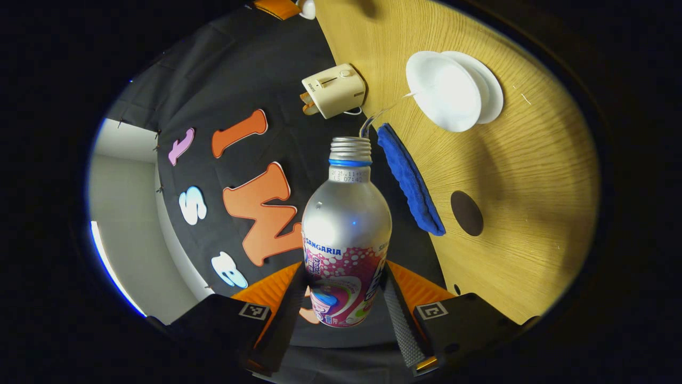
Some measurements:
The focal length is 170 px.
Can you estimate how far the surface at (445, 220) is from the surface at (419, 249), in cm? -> Approximately 23.3 centimeters.
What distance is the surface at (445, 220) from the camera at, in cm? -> Approximately 32.8 centimeters.
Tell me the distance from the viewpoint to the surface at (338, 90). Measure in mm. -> Approximately 380 millimeters.
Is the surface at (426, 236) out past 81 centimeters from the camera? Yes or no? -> No.
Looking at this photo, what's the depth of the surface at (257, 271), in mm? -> Approximately 559 millimeters.
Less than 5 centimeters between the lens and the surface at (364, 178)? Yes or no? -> No.
